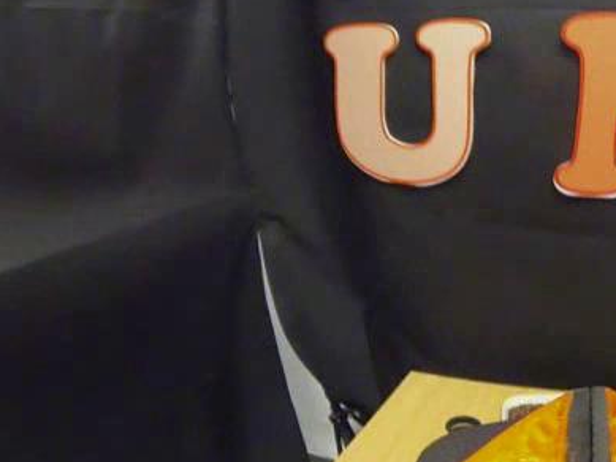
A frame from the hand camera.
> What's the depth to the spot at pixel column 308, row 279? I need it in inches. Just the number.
44.0
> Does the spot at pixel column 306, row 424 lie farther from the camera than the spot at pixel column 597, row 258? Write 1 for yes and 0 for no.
1
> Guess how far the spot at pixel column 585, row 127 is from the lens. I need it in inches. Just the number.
24.5
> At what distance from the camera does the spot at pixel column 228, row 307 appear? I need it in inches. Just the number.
41.3
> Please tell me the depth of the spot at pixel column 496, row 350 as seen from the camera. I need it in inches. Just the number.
33.2
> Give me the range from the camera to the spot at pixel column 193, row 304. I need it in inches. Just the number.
38.1
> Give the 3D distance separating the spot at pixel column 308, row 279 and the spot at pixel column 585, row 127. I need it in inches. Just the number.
27.3
